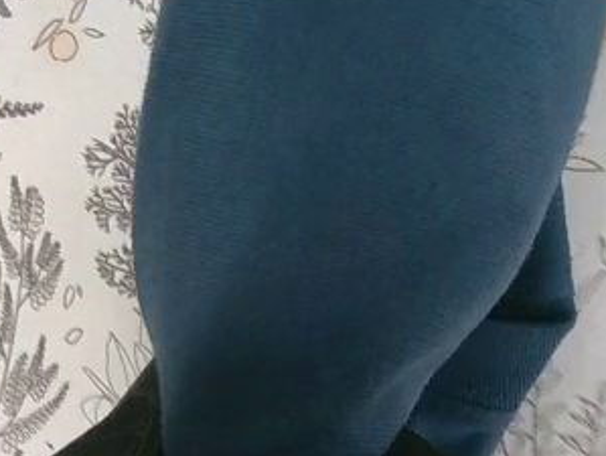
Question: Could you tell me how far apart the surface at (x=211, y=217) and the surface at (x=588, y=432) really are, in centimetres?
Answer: Approximately 11.7 centimetres.

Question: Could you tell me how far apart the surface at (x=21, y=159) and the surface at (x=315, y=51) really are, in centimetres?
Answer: Approximately 12.5 centimetres.

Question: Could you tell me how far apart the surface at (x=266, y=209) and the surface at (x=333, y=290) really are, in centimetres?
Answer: Approximately 1.3 centimetres.

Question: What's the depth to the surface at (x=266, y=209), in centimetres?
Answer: 9.6 centimetres or so.

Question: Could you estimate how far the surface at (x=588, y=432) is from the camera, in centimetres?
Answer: About 17.5 centimetres from the camera.

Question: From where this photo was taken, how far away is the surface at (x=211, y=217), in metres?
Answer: 0.097 metres or so.

